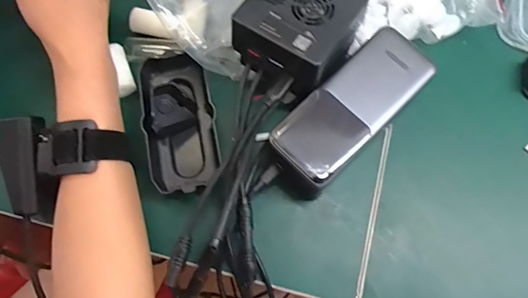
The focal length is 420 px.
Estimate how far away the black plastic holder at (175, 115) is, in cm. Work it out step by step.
Edge pixels: (173, 56), (186, 193)
True span ≈ 10.7 cm
Span in the image = √((186 - 173)² + (193 - 56)²) = 138 px
Depth = focal length × true span / span in the image = 420 × 10.7 / 138 = 32.6 cm
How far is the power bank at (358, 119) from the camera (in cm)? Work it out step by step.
Edge pixels: (410, 42), (285, 173)
True span ≈ 13.5 cm
Span in the image = √((410 - 285)² + (173 - 42)²) = 181 px
Depth = focal length × true span / span in the image = 420 × 13.5 / 181 = 31.3 cm
